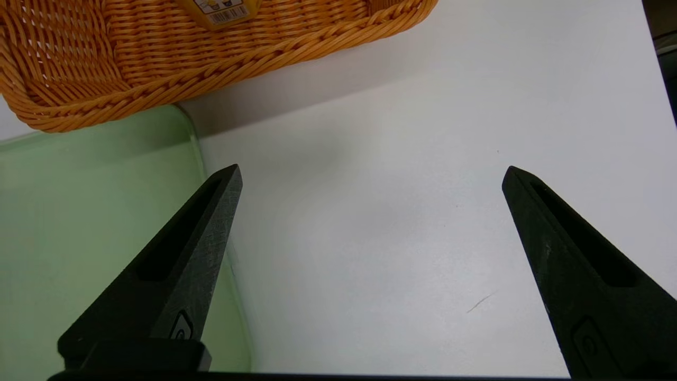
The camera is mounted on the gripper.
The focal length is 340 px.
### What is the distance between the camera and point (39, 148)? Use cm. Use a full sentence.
From where the picture was taken, point (39, 148) is about 30.9 centimeters away.

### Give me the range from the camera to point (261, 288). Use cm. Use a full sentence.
The distance from the camera to point (261, 288) comes out to 30.4 centimeters.

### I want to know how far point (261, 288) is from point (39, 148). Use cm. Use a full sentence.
Point (261, 288) and point (39, 148) are 24.0 centimeters apart.

